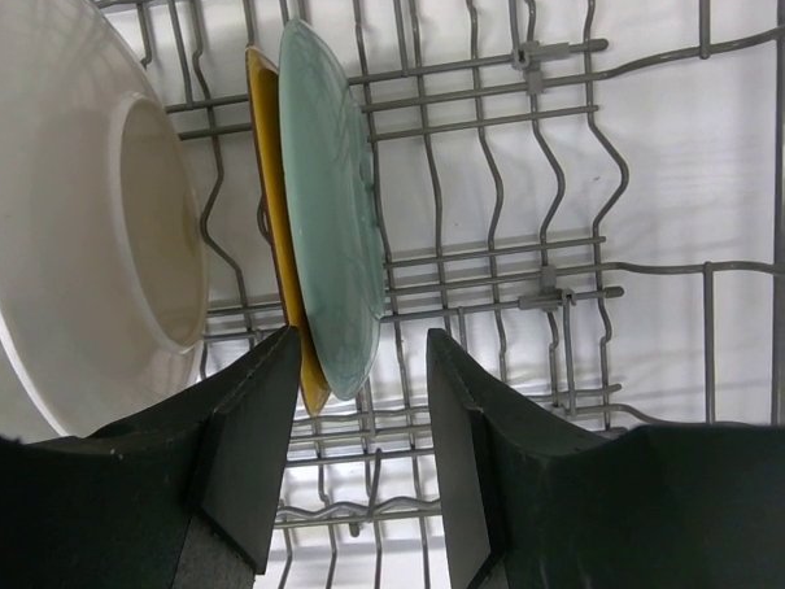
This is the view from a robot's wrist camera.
The camera is separated from the yellow plate near (261,70) by 15.8 centimetres.
To be level with the dish rack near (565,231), the gripper must still advance 11.9 centimetres.
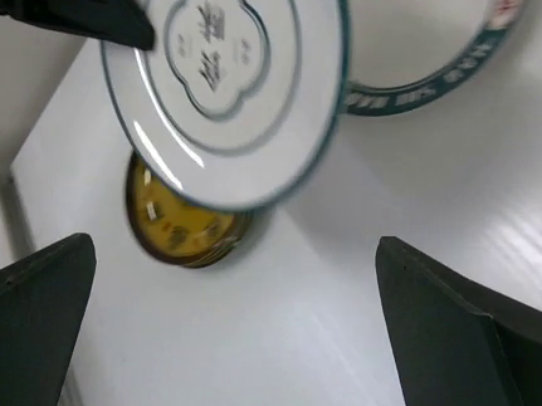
The camera is separated from the white plate near (229,109) by 25.8 centimetres.
